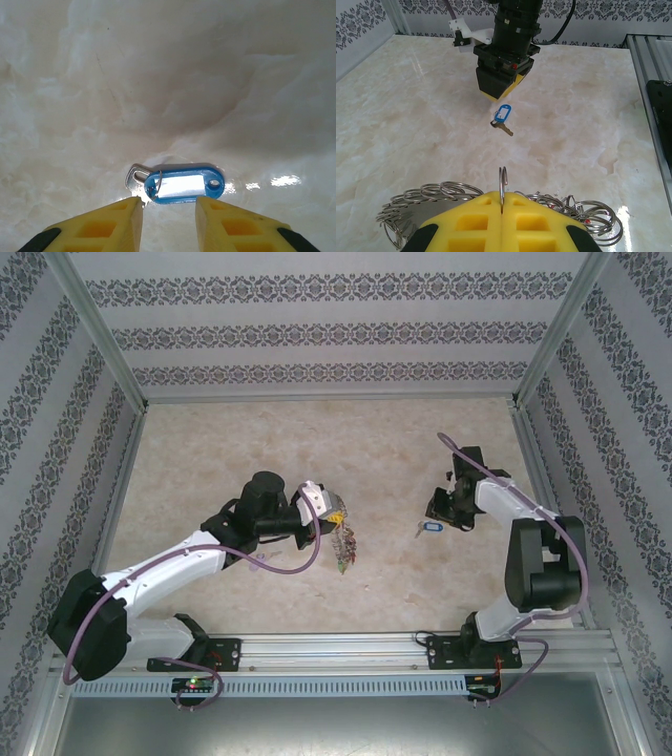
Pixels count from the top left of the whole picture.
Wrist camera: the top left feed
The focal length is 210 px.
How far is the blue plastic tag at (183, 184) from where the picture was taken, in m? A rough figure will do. 0.13 m
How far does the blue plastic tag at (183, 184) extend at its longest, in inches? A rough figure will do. 2 in
